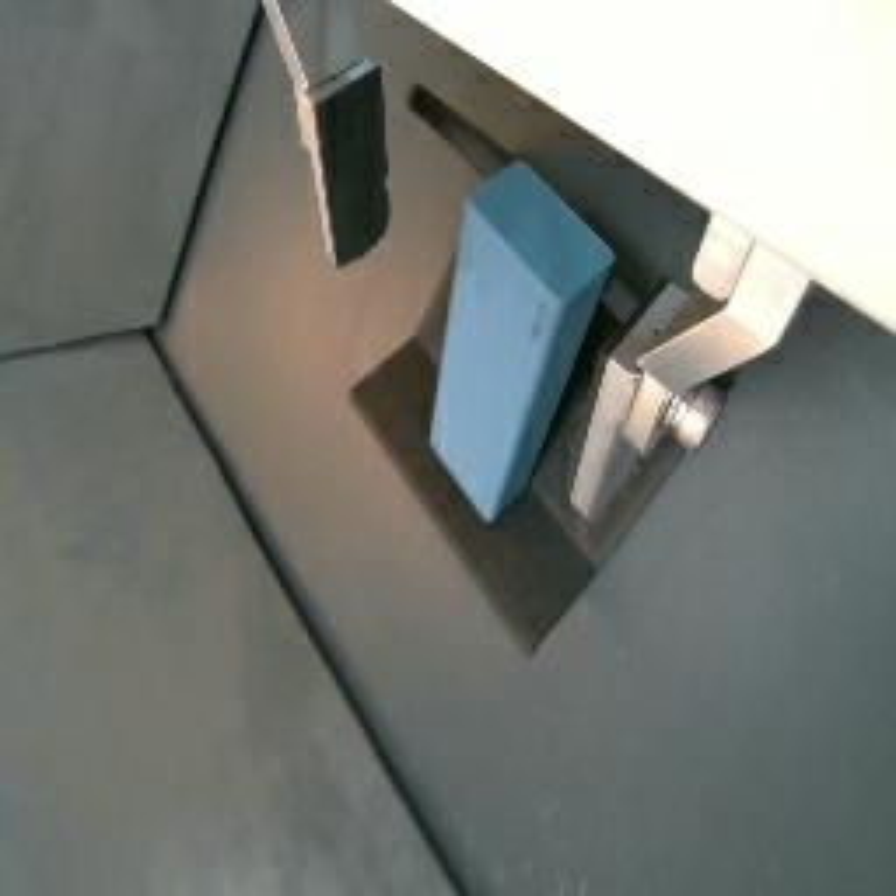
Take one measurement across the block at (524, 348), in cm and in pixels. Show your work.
True size ~ 4.3 cm
Opposite edges: (449, 320), (570, 366)
Apparent size = sqrt((570 - 449)**2 + (366 - 320)**2) = 129 px
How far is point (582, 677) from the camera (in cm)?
24.3
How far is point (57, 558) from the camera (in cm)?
33.8
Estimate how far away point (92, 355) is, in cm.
39.0
